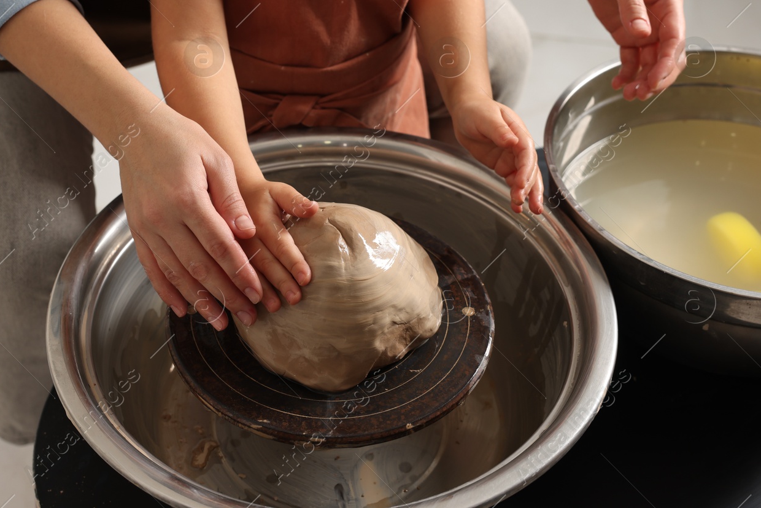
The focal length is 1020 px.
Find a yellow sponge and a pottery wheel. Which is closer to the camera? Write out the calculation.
Yellow sponge: at (741, 247), depth ≈ 89.9 cm
Pottery wheel: at (364, 402), depth ≈ 75.0 cm
Depths: 75.0 < 89.9
Closer to the camera: pottery wheel
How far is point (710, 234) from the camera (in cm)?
92.0
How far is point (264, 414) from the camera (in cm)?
73.2
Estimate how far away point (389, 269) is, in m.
0.76
